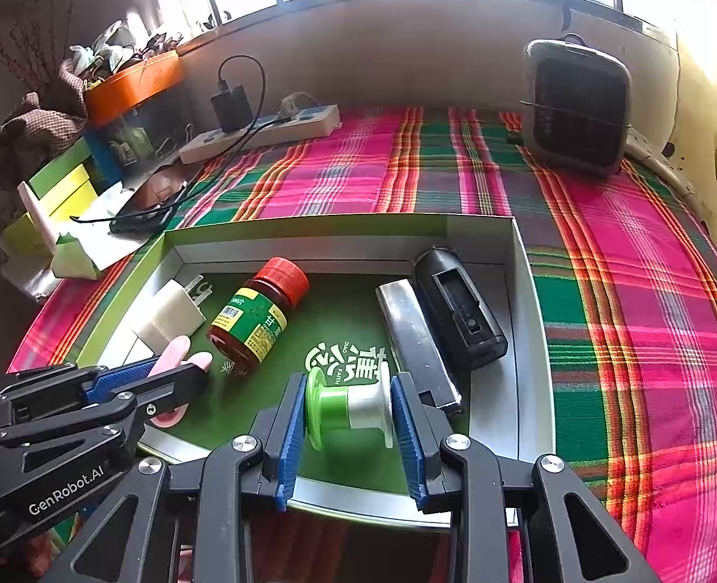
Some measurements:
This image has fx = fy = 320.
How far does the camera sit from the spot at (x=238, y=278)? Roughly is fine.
21 cm

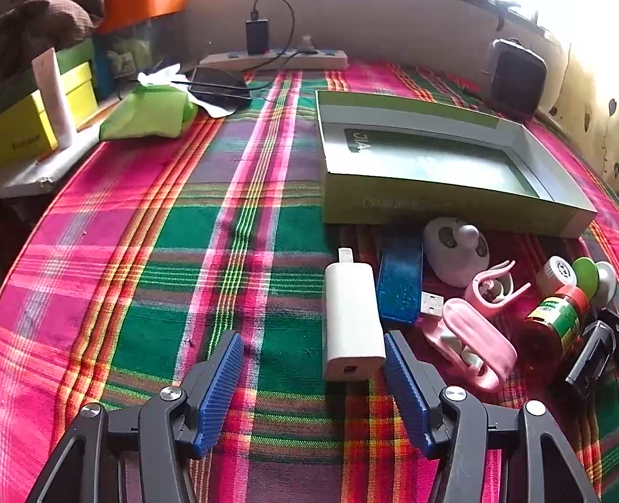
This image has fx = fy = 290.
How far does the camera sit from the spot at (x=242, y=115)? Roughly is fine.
28 cm

